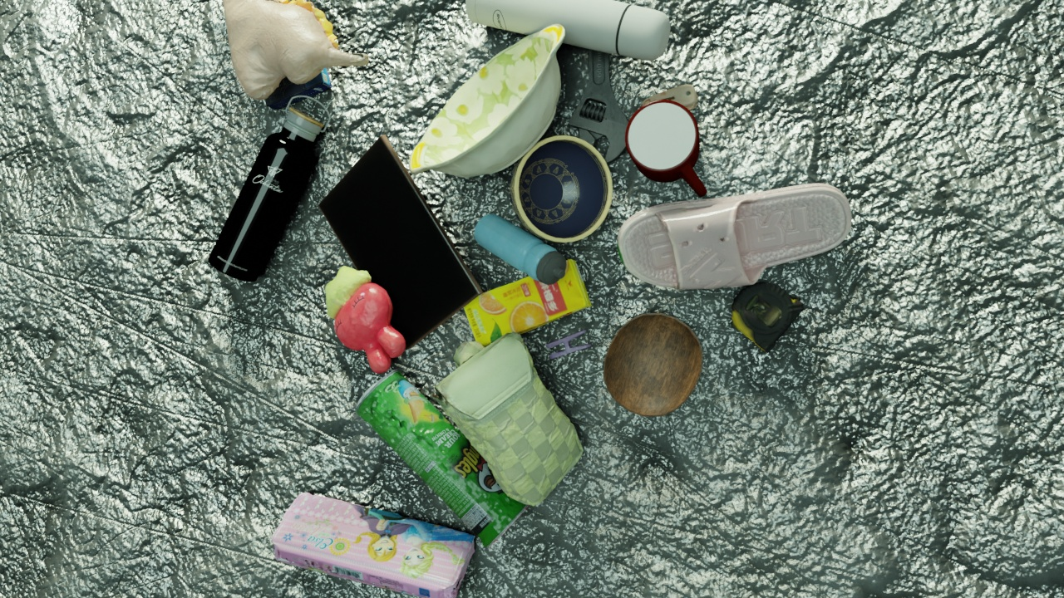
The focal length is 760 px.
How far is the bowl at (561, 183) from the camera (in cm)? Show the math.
Edge pixels: (561, 135), (561, 243)
Real span ≈ 11.9 cm
Apparent span = 243 − 135 = 108 px
Depth = focal length × real span / apparent span = 760 × 11.9 / 108 = 83.7 cm
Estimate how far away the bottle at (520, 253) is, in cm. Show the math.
Edge pixels: (476, 223), (564, 274)
Real span ≈ 11.1 cm
Apparent span = √((564 − 476)² + (274 − 223)²) = 102 px
Depth = focal length × real span / apparent span = 760 × 11.1 / 102 = 82.7 cm
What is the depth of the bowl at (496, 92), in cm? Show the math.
Edge pixels: (411, 172), (563, 27)
Real span ≈ 22.5 cm
Apparent span = √((563 − 411)² + (172 − 27)²) = 210 px
Depth = focal length × real span / apparent span = 760 × 22.5 / 210 = 81.4 cm
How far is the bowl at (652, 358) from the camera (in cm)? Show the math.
Edge pixels: (652, 313), (652, 416)
Real span ≈ 11.3 cm
Apparent span = 416 − 313 = 103 px
Depth = focal length × real span / apparent span = 760 × 11.3 / 103 = 83.4 cm
